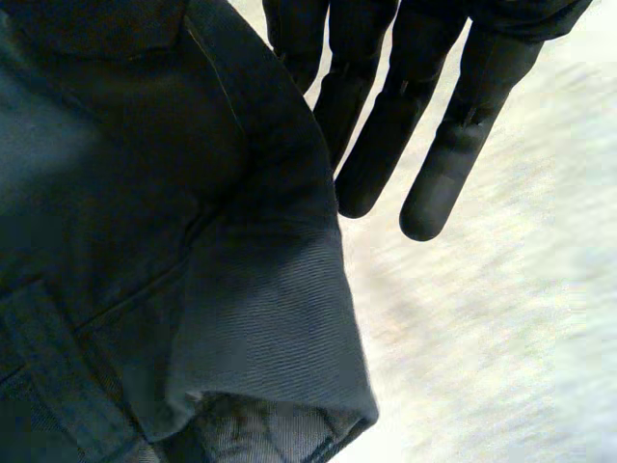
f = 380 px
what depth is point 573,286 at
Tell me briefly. The z-distance from the camera to point 573,286 is 50.6 cm.
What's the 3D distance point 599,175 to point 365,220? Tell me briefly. The segment joining point 599,175 and point 365,220 has a length of 30.9 cm.
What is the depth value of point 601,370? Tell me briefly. Seen from the camera, point 601,370 lies at a depth of 50.6 cm.
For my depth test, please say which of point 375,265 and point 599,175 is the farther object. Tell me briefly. In this photo, of point 375,265 and point 599,175, the more distant one is point 375,265.
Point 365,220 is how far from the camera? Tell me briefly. The z-distance from the camera to point 365,220 is 59.8 cm.
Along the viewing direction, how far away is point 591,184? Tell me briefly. Relative to the camera, point 591,184 sits at a depth of 48.5 cm.
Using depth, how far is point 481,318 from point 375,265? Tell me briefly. In the real scene, point 481,318 and point 375,265 are separated by 17.1 cm, point to point.
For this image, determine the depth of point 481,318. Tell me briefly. Point 481,318 is at a depth of 55.3 cm.
